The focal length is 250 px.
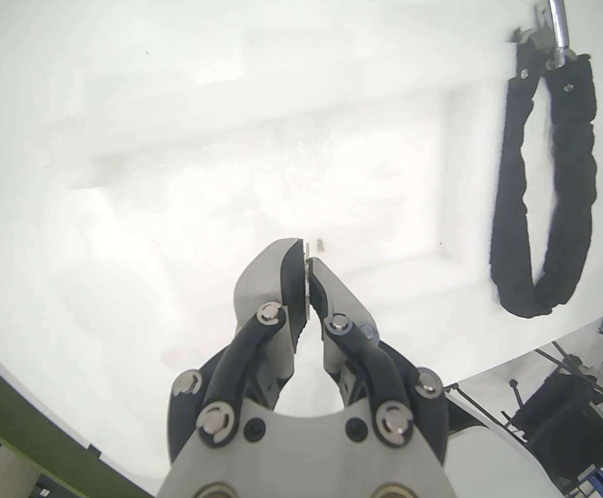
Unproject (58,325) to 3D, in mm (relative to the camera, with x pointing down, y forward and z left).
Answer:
(60, 181, 193)

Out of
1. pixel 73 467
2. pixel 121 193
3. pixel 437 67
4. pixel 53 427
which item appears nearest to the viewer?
pixel 437 67

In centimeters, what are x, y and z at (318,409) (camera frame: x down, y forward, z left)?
(19.3, 28.3, -2.0)

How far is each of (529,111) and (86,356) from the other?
0.409 m

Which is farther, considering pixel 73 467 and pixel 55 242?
pixel 73 467

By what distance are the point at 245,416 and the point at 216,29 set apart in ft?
0.628

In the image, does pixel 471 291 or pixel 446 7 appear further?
pixel 471 291

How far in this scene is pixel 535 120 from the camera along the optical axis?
0.191m

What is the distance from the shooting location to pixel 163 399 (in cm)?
23.4

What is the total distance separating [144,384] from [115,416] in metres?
0.064

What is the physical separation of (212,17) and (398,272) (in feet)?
0.718

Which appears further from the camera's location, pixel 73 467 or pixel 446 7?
pixel 73 467

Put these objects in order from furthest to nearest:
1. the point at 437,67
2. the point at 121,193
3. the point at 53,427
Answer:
the point at 53,427
the point at 121,193
the point at 437,67

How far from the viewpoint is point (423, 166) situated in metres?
0.177

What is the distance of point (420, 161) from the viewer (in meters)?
0.175

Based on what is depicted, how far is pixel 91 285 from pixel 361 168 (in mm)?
212

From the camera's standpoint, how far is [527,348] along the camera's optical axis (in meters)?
0.311

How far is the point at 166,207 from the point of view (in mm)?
158

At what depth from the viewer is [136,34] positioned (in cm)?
13.3

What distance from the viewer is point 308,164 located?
16.3 cm

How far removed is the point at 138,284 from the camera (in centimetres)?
17.5

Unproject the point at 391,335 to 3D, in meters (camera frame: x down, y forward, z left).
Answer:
(0.093, 0.257, -0.097)

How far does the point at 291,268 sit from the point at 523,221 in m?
0.223
